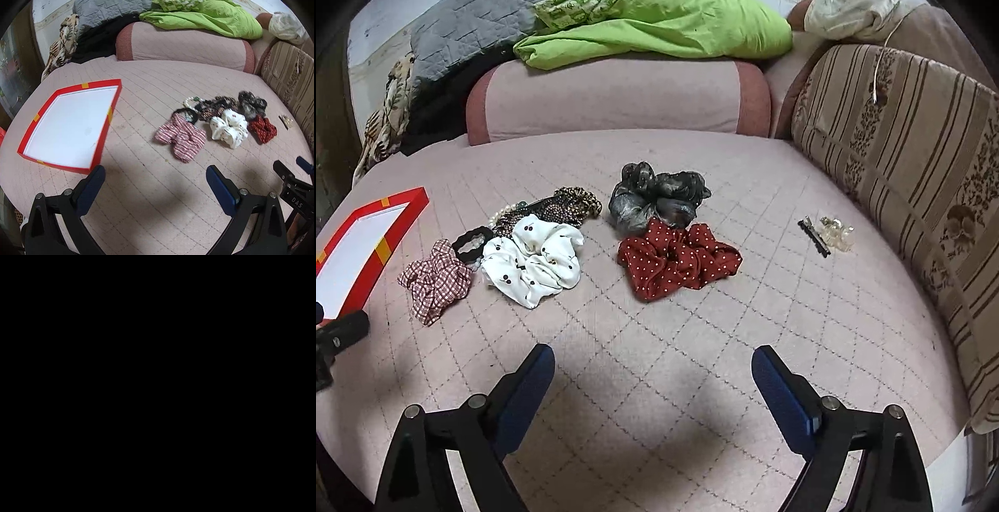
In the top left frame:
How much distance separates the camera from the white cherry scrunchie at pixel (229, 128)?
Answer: 18.4 cm
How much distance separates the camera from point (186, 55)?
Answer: 50.0 cm
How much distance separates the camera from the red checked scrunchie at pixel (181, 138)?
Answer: 18.6 cm
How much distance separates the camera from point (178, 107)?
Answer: 28.0 cm
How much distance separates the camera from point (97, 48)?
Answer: 50.9 cm
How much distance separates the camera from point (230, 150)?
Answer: 20.4 cm
